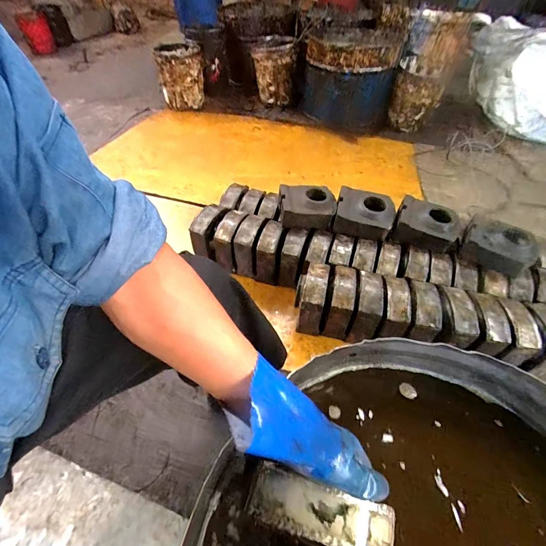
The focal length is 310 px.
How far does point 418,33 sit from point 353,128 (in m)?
0.635

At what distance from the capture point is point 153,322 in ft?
0.994

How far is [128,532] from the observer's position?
0.623 meters

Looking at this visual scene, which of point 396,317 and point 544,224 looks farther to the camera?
point 544,224

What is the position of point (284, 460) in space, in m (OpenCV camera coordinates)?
(0.011, 0.170, 0.281)

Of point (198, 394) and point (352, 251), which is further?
point (352, 251)

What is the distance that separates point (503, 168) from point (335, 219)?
129.8 cm

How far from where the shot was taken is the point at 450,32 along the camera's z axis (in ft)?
6.424

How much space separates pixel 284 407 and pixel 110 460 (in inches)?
25.16

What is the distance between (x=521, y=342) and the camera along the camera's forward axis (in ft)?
2.608

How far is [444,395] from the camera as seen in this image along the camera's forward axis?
51.6cm

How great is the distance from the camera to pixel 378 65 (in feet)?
5.686

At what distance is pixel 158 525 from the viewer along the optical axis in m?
0.630

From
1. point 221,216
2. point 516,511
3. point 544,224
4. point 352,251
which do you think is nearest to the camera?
point 516,511

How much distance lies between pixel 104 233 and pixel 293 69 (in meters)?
2.237

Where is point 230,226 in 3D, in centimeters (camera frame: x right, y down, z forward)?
(-14.6, -15.9, 106.4)

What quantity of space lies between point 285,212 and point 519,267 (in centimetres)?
71.9

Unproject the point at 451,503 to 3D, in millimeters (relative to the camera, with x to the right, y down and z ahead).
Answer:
(244, 315, 422)

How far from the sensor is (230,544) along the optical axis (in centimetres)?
38.9

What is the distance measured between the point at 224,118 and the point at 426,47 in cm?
135.9

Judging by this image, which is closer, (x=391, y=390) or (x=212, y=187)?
(x=391, y=390)

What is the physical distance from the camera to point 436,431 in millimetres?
484

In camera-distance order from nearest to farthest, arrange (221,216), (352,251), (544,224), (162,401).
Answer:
(162,401) < (352,251) < (221,216) < (544,224)
